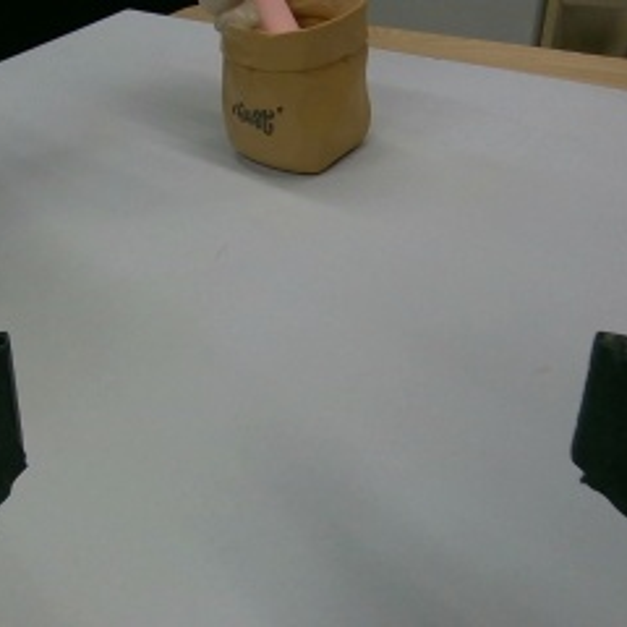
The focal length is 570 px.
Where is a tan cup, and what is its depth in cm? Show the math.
Position in the image: (296, 90)
Edges: (223, 86), (364, 86)
Size in pixels = 364 - 223 = 141 px
Physical size ≈ 7.6 cm
Distance from the camera = focal length * physical size / size in pixels = 570 * 7.6 / 141 = 30.7 cm
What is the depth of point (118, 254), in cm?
29.1
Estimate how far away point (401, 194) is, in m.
0.287
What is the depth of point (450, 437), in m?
0.181
